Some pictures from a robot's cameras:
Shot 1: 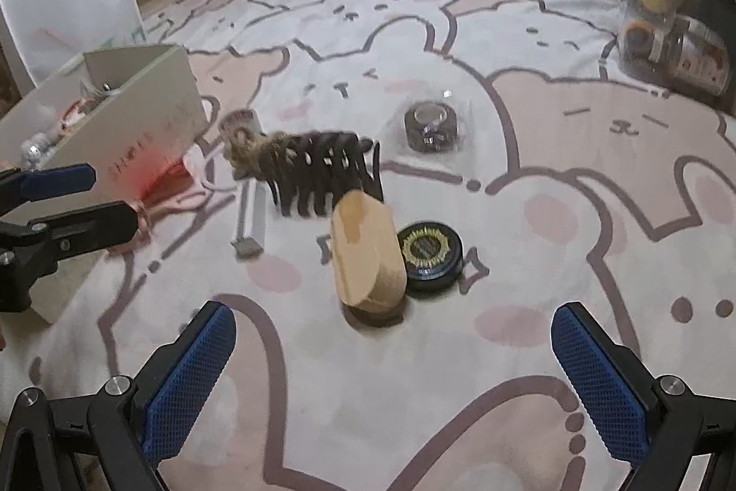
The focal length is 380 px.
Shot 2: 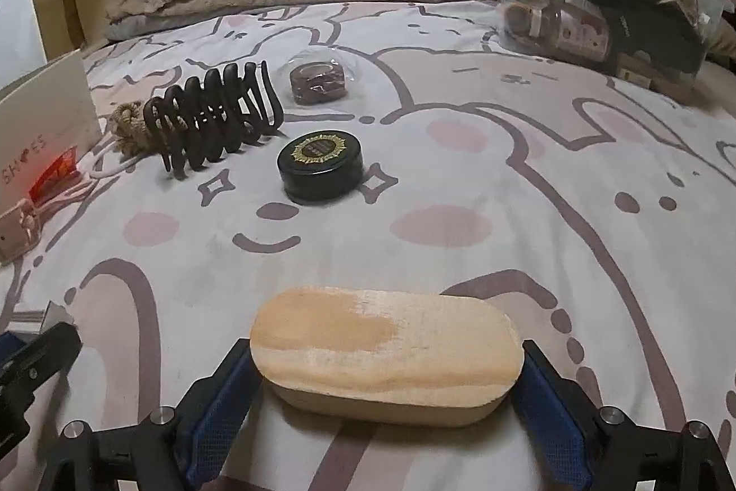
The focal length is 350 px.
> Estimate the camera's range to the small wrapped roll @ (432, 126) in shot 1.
32.0 centimetres or so.
